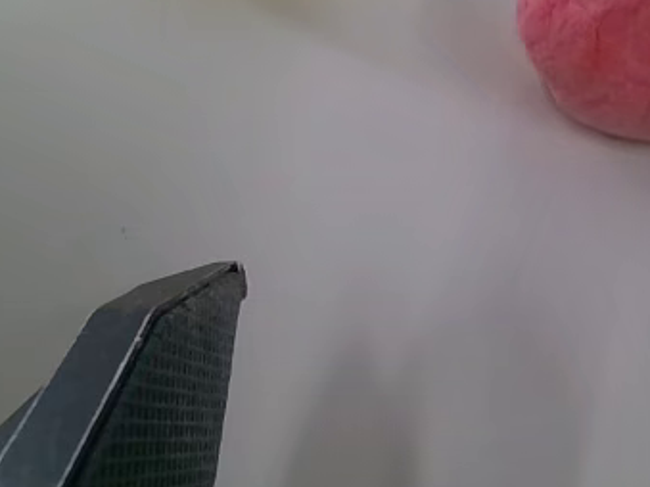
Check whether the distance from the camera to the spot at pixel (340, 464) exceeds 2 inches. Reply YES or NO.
YES
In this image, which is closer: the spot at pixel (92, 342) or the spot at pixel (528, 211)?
the spot at pixel (92, 342)
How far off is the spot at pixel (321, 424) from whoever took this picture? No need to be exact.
5 inches
